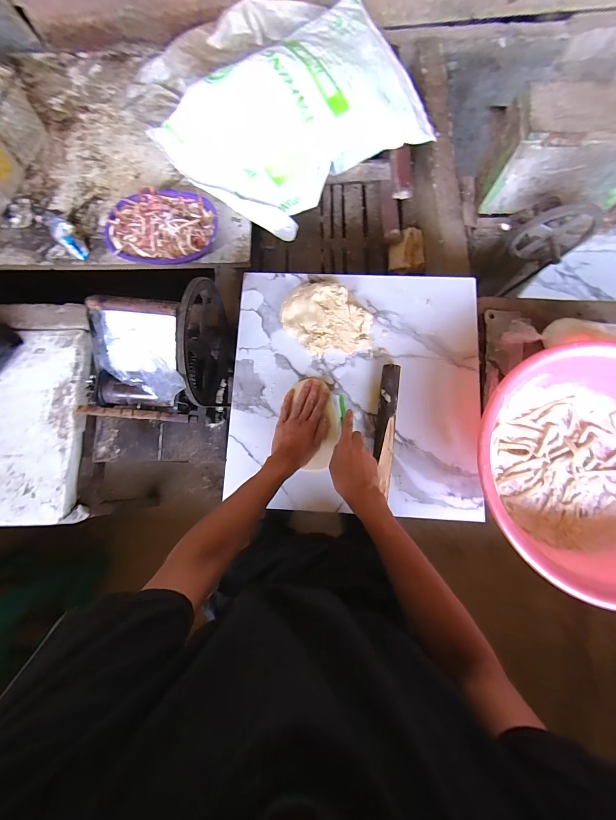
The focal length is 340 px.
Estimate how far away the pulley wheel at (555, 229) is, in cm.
89.8
